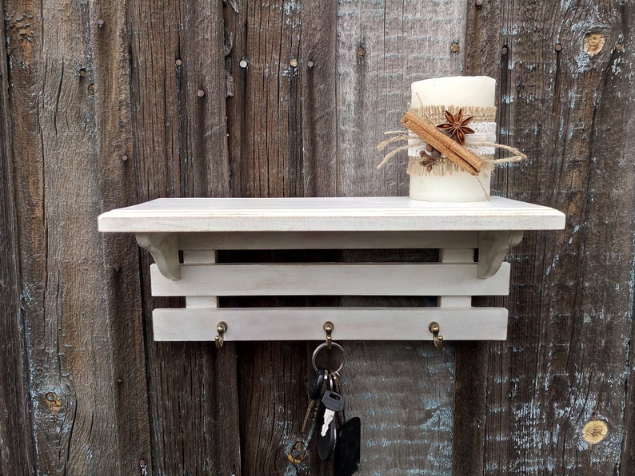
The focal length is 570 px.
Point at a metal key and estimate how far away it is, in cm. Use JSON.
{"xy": [315, 398], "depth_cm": 51.0}
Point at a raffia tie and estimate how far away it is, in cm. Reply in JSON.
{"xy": [444, 141], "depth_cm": 44.2}
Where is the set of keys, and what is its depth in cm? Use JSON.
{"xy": [331, 417], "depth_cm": 50.1}
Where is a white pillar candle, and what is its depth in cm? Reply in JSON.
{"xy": [458, 100], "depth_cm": 44.5}
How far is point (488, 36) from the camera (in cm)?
52.6
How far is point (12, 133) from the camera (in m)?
0.540
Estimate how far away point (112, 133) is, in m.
0.537
